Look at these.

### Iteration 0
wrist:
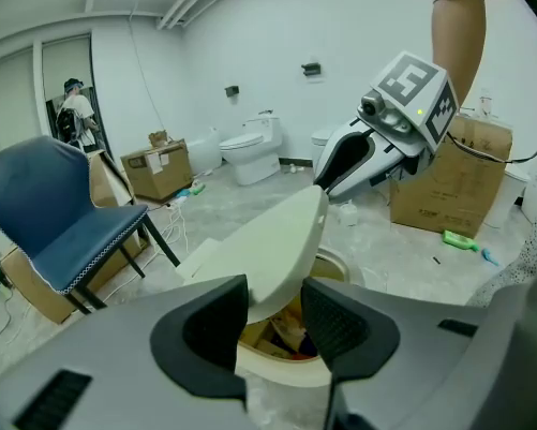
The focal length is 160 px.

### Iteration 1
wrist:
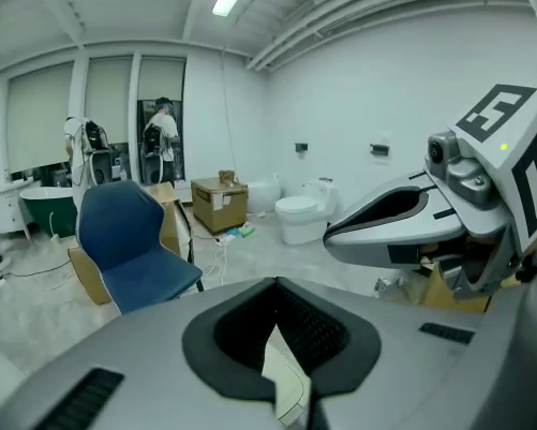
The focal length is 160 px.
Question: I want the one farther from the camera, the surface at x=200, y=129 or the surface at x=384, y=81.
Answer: the surface at x=200, y=129

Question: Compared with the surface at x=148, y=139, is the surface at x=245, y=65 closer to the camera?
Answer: no

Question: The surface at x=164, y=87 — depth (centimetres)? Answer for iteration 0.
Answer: 192 cm

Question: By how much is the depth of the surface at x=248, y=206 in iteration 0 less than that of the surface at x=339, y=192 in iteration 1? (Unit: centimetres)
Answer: 65 cm

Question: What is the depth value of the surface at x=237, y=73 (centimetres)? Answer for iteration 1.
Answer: 231 cm

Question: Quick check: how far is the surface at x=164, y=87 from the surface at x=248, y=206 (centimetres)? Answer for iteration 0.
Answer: 259 cm

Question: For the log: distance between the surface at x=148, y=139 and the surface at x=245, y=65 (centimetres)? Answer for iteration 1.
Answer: 220 cm

